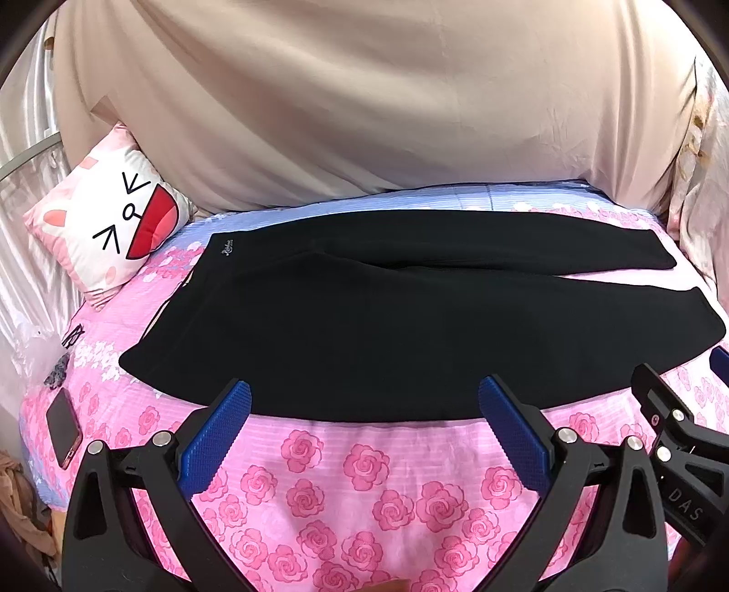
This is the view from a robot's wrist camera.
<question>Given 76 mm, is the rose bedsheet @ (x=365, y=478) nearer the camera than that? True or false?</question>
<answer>false</answer>
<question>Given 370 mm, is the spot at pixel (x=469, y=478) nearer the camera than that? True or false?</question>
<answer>true</answer>
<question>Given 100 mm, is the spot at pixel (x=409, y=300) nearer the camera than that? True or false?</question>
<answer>false</answer>
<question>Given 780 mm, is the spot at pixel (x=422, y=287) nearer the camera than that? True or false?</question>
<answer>true</answer>
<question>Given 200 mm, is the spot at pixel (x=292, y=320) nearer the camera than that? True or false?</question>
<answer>false</answer>
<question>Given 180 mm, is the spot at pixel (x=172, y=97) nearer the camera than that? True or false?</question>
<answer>false</answer>
